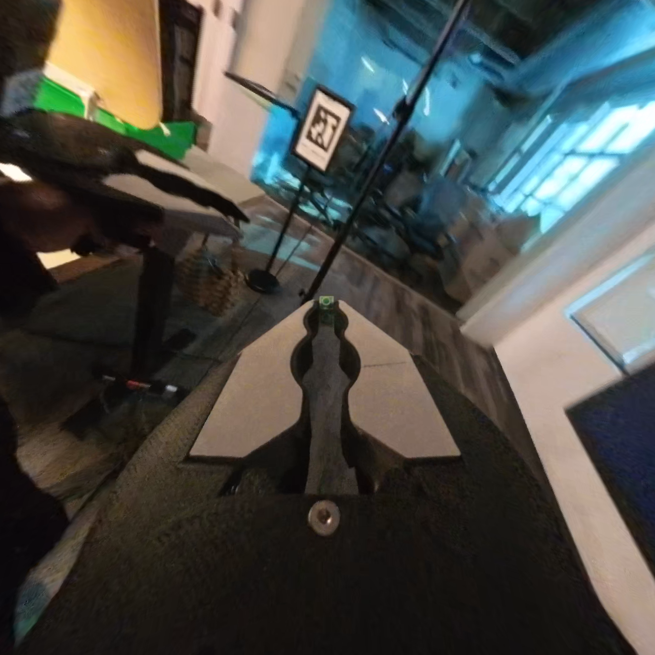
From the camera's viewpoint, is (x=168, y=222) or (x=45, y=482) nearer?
(x=168, y=222)

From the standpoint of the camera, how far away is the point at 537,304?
8.785 feet

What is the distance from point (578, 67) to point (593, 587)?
5.277m

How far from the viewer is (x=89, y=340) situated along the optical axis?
1.075 m

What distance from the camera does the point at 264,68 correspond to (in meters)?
3.443

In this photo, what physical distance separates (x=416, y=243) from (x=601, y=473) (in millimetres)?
2800

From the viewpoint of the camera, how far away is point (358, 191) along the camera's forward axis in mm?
3254

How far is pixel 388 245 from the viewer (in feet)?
11.323

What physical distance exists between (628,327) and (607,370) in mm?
397

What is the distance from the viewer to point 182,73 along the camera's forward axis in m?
2.854

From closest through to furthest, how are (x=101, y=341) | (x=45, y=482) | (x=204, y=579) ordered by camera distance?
(x=204, y=579)
(x=45, y=482)
(x=101, y=341)

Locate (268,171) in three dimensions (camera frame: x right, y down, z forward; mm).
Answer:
(-694, -1842, 3243)

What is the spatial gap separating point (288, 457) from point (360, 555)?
0.101 feet

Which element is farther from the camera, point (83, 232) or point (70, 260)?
point (70, 260)

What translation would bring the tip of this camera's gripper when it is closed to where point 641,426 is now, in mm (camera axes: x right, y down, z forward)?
(449, 155, 239)

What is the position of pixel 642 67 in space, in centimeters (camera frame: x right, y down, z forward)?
(371.7, -307.3, 324.6)

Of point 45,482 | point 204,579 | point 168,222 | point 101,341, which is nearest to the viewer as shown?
point 204,579

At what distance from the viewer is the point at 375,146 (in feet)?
15.789

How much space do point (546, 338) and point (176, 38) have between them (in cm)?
451.5

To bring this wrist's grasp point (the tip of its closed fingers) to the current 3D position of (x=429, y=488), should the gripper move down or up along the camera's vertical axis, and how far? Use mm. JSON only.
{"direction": "down", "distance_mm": 48}

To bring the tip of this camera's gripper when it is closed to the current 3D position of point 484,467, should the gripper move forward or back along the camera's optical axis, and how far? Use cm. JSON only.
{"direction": "back", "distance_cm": 9.1}

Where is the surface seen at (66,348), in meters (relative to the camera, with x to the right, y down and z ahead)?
(-0.968, 0.078, 1.018)

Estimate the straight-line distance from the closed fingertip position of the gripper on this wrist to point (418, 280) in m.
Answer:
3.488

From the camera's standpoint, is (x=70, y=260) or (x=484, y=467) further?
(x=70, y=260)

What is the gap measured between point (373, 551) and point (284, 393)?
0.044 m

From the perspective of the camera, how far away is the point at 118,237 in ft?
0.778

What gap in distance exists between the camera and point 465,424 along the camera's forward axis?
0.071m
